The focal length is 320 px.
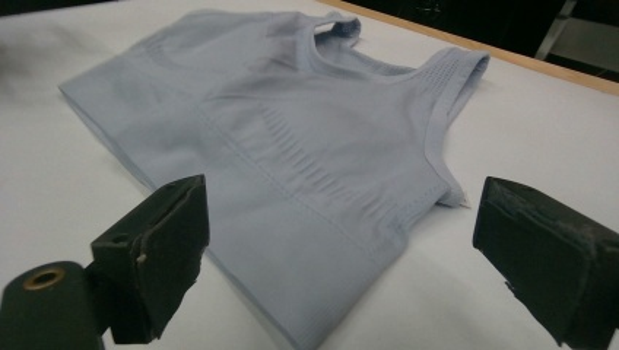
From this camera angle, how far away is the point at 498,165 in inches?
9.38

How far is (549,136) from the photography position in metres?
0.270

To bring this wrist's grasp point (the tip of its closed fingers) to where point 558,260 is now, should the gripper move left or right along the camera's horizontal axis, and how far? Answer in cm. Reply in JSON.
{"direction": "right", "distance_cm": 4.4}

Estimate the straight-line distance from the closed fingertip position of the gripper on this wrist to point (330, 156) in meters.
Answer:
0.104

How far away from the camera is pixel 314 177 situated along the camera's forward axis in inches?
7.92

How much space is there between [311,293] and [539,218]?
0.337ft

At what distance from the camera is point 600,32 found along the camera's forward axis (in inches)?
51.94

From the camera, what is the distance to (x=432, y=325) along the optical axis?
149mm

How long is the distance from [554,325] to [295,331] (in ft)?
0.315

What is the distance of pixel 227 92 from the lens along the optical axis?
0.232 metres

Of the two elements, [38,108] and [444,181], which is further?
[38,108]

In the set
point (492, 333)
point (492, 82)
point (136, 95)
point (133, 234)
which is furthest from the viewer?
point (492, 82)

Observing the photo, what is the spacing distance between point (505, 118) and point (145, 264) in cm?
31.6

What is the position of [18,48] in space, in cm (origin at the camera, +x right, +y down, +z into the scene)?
(-32.0, -13.9, 34.8)

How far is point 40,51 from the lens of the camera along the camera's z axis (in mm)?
346

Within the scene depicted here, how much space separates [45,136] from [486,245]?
0.296 metres

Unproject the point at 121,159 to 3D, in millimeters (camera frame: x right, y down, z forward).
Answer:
(-132, -11, 223)

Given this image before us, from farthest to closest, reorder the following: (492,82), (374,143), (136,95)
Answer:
(492,82), (136,95), (374,143)

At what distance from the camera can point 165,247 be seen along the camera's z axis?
6.9cm

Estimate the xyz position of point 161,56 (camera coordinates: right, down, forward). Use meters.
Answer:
(-0.133, -0.107, 0.284)

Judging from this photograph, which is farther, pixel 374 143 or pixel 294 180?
pixel 374 143

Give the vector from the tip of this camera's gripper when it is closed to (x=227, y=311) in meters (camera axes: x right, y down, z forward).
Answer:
(-0.048, 0.058, 0.037)

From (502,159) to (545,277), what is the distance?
201 mm

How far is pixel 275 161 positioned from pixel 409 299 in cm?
11.2

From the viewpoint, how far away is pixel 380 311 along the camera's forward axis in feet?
0.501

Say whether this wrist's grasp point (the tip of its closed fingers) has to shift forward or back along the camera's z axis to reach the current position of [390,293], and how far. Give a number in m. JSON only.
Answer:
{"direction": "forward", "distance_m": 0.047}

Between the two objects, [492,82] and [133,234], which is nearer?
[133,234]
